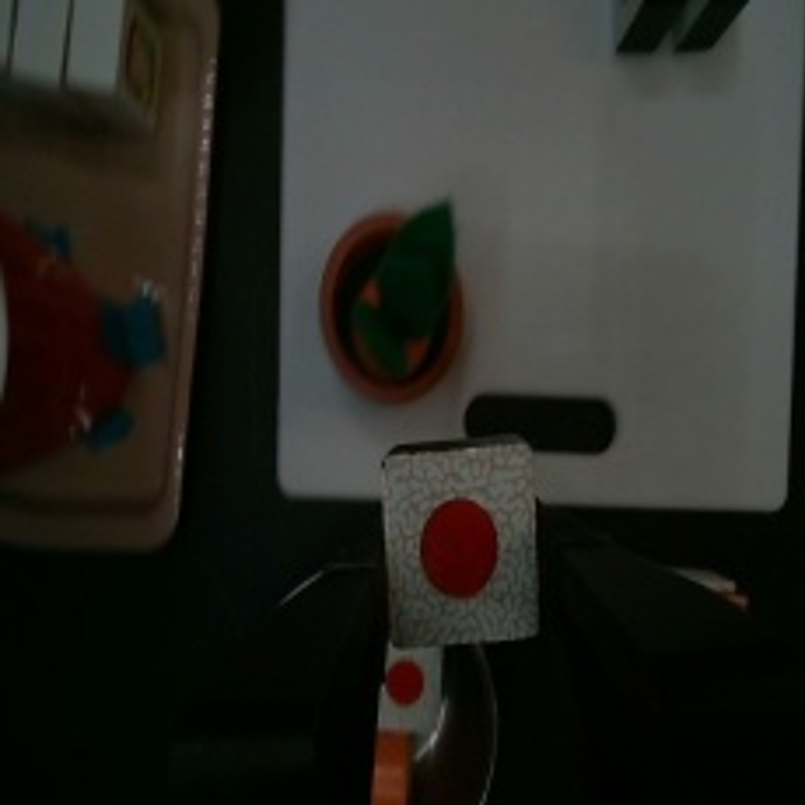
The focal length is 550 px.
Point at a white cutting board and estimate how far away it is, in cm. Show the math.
Location: (628, 225)
Edge pixels: (284, 242), (795, 256)
Size in pixels = √((795 − 284)² + (256 − 242)²) = 511 px
True size ≈ 26.7 cm
Depth = focal length × true size ÷ size in pixels = 550 × 26.7 ÷ 511 = 28.7 cm
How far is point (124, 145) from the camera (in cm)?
26.9
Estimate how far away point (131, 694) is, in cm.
28.3
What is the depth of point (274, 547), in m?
0.282
